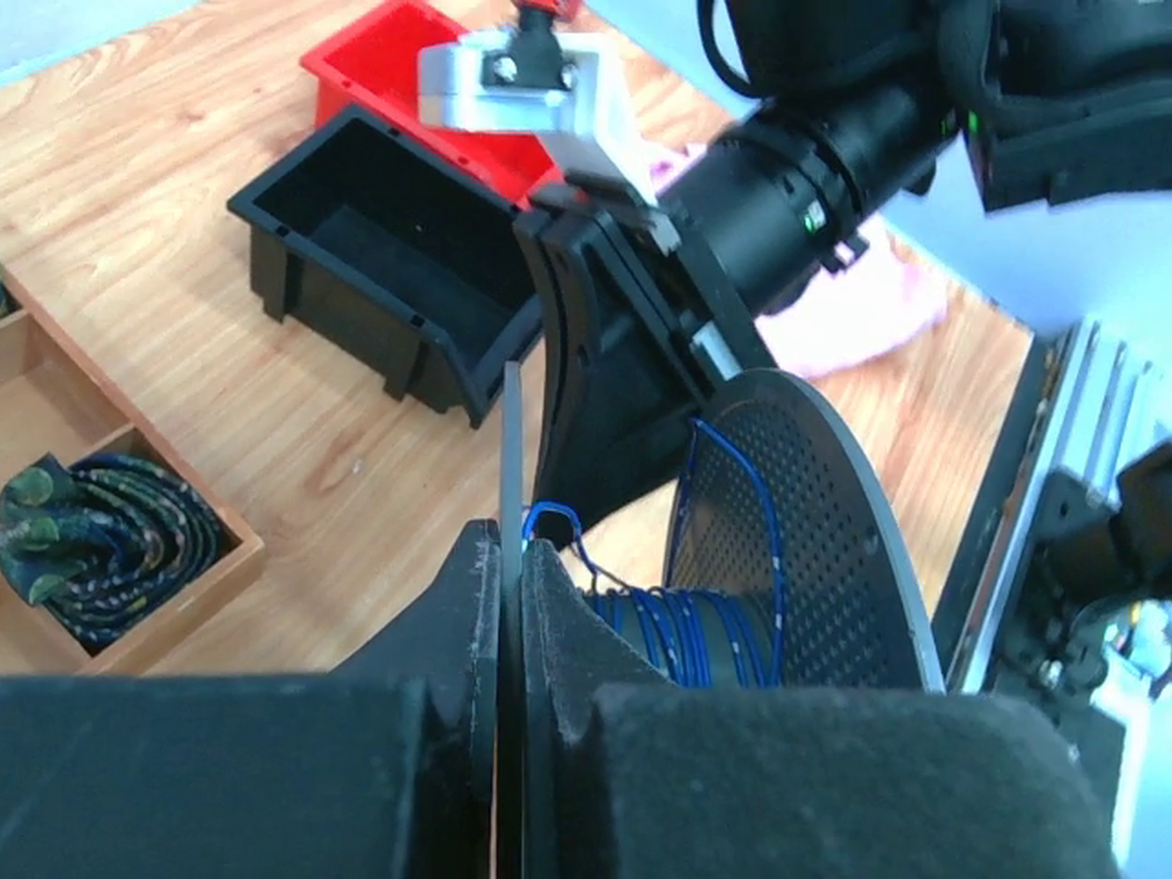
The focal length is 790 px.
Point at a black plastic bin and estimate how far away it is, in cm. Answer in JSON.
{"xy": [385, 257], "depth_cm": 53.7}
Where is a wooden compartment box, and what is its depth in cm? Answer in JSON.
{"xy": [8, 401], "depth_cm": 41.8}
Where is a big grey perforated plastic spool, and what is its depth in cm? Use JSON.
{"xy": [854, 630], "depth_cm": 13.7}
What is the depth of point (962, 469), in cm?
60.9
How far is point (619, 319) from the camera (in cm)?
25.8
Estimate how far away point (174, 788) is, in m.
0.031
